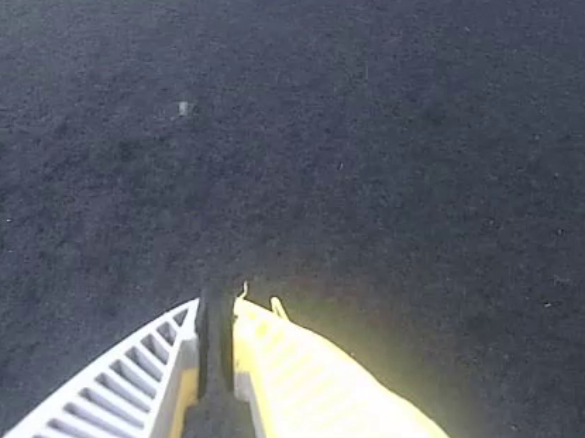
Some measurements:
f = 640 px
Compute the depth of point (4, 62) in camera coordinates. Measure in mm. Estimated at 328 millimeters.
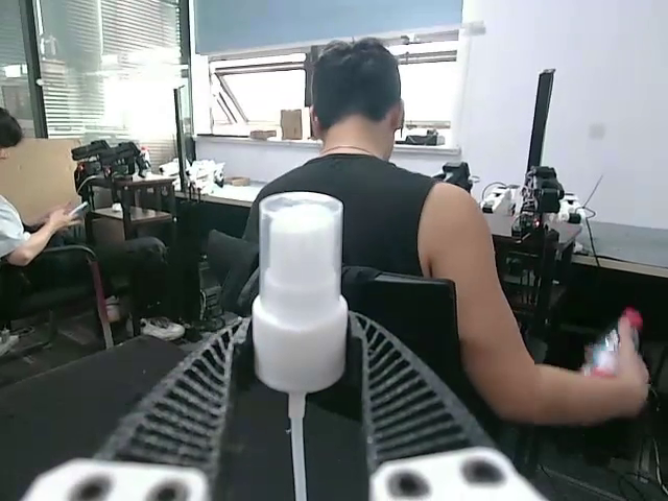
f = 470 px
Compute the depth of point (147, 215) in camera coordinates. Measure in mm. Estimated at 2165 millimeters.
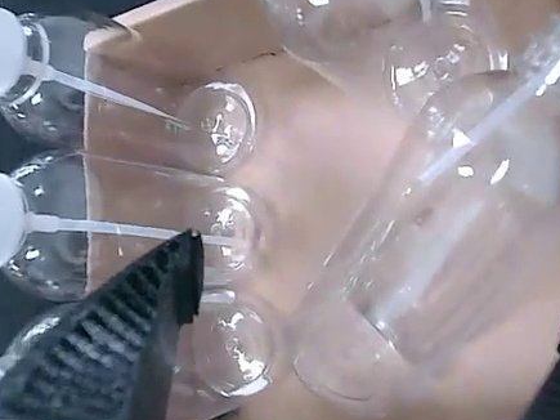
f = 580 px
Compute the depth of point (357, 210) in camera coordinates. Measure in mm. Estimated at 206 millimeters.
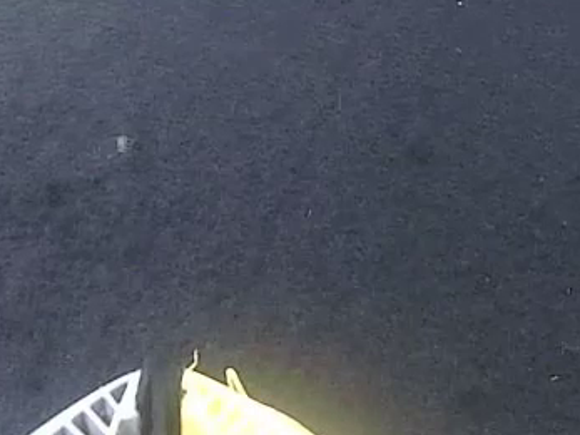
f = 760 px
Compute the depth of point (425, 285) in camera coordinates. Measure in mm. Estimated at 284 millimeters.
